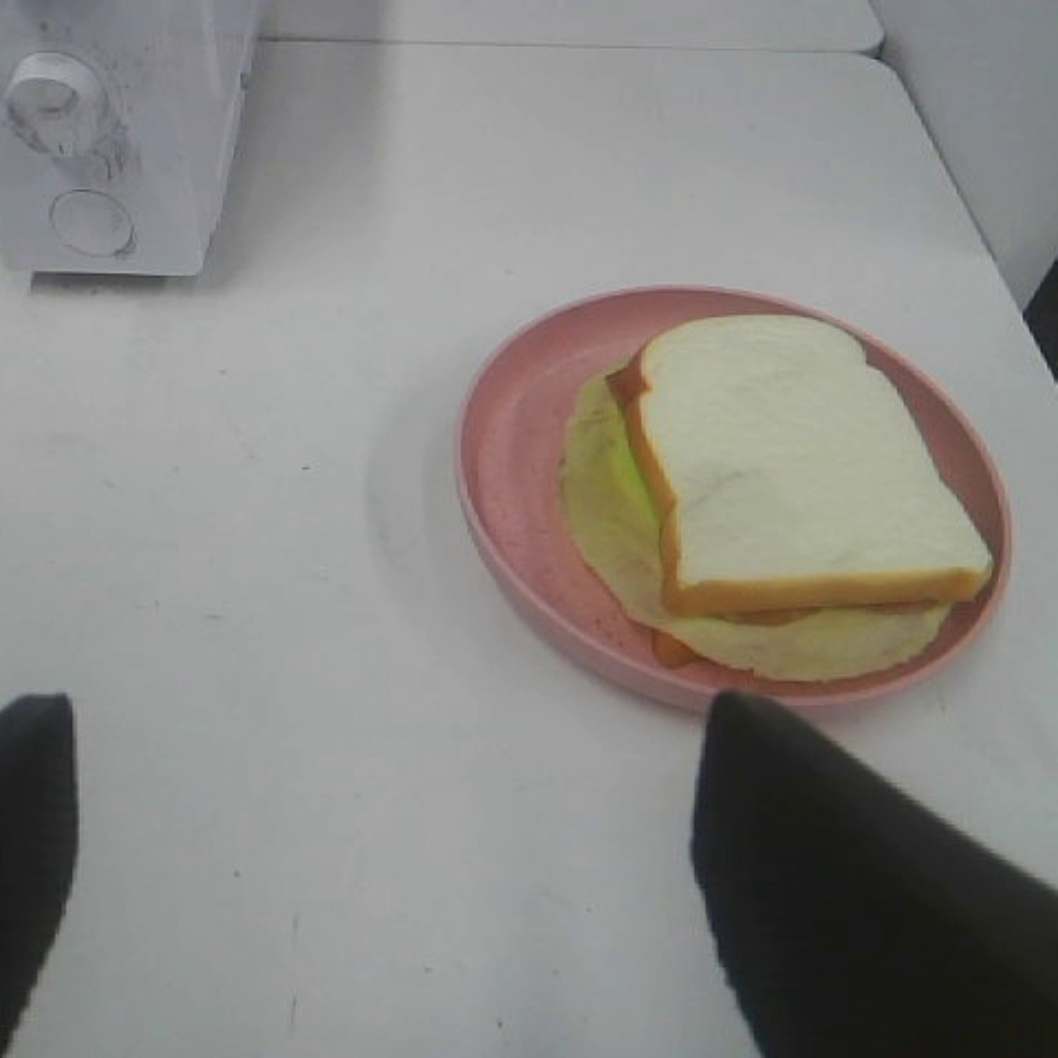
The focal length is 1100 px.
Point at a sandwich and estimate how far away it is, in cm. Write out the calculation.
Location: (759, 505)
Edge pixels: (653, 341), (869, 671)
Span in the image = sqrt((869 - 653)**2 + (671 - 341)**2) = 394 px
Real span ~ 14.7 cm
Depth = focal length * real span / span in the image = 1100 * 14.7 / 394 = 41.0 cm
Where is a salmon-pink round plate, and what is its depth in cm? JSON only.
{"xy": [519, 402], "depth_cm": 47.3}
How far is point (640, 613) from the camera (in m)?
0.39
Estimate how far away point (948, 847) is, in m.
0.09
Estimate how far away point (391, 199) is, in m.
0.58
